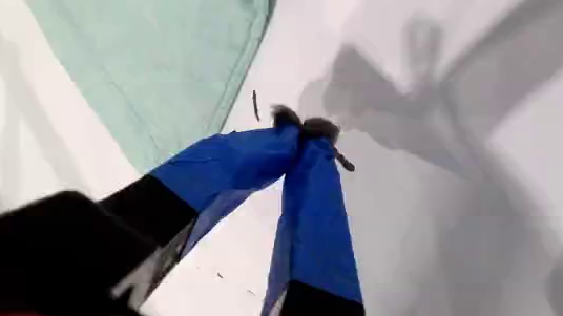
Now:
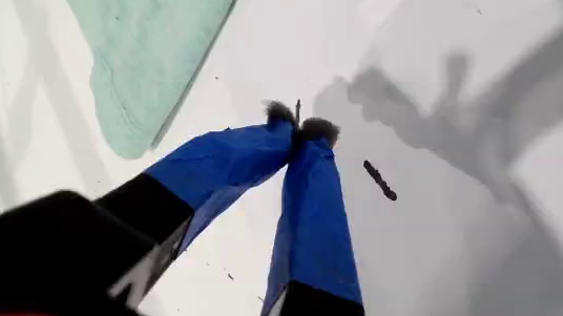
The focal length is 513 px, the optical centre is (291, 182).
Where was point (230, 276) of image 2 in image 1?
[219, 275]
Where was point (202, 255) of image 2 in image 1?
[191, 259]
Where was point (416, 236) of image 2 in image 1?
[379, 200]
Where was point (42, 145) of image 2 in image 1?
[32, 181]
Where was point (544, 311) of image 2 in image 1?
[504, 249]
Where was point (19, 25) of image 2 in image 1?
out of view
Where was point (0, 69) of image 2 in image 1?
out of view
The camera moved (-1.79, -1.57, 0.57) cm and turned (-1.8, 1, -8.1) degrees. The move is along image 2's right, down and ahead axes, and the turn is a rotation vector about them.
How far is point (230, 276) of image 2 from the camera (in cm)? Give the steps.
Same point in image 1: (219, 275)
Lens distortion: small
Corrected for the turn = (219, 275) rotated by (1.8, -1, 8.1) degrees = (199, 247)
Disparity in x = 199 - 230 = -31 px
Pixels from centre = 199 - 291 = -92 px
Depth = (focal length * move right - pixels from centre * move ahead) / disparity = (513 * (-1.79) - (-92) * 0.57) / (-31) = (-918.27 - (-52.44)) / (-31) = -865.83 / (-31) = 27.9 cm
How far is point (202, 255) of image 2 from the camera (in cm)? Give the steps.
Same point in image 1: (191, 259)
Lens distortion: small
Corrected for the turn = (191, 259) rotated by (1.8, -1, 8.1) degrees = (173, 227)
Disparity in x = 173 - 202 = -29 px
Pixels from centre = 173 - 291 = -118 px
Depth = (focal length * move right - pixels from centre * move ahead) / disparity = (513 * (-1.79) - (-118) * 0.57) / (-29) = (-918.27 - (-67.26)) / (-29) = -851.01 / (-29) = 29.3 cm
